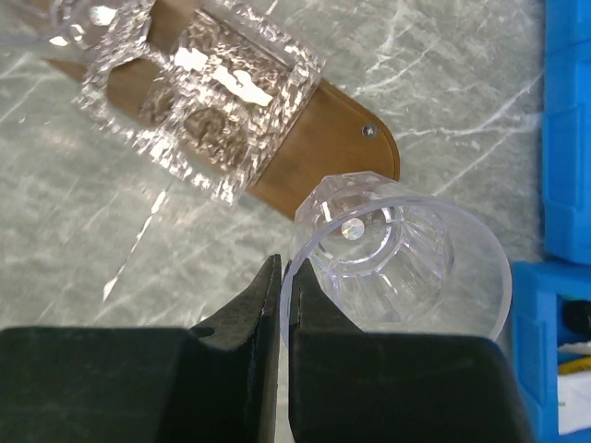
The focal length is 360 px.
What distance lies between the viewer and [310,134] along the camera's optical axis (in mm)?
271

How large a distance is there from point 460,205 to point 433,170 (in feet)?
0.13

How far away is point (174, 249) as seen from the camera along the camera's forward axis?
1.019 feet

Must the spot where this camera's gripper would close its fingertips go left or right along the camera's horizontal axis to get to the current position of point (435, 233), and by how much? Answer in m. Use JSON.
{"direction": "right", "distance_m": 0.072}

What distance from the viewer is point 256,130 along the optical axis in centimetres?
19.2

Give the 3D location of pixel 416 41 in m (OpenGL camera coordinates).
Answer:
(0.091, 0.142, -0.287)

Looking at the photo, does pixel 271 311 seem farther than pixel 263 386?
Yes

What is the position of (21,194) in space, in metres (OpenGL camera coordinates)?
(-0.233, 0.021, -0.299)

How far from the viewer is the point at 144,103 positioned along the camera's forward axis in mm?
264

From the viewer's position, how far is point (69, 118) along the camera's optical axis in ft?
0.95

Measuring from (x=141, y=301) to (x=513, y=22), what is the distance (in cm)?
38.7

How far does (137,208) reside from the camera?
0.996 feet

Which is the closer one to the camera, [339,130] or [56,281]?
[339,130]

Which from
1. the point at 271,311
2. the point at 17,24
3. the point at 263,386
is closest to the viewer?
the point at 263,386

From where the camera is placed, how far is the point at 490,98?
0.30 metres

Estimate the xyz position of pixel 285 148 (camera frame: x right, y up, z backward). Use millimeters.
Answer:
(-12, 54, -273)

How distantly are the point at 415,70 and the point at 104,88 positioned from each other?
22.6 centimetres

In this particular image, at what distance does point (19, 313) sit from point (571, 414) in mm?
473

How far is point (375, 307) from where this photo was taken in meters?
0.18

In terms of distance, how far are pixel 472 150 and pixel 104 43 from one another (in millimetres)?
274

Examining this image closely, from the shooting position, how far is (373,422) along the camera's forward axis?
0.03 metres

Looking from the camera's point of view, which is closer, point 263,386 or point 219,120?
point 263,386

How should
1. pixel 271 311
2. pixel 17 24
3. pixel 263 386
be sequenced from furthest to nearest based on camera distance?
pixel 17 24
pixel 271 311
pixel 263 386

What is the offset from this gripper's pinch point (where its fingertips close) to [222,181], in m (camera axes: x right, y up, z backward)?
(-0.039, 0.039, -0.051)

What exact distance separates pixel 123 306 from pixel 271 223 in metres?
0.15

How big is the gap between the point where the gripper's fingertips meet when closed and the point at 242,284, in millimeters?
179

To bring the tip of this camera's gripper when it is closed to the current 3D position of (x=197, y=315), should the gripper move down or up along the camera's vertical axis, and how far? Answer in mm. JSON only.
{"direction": "down", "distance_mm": 66}
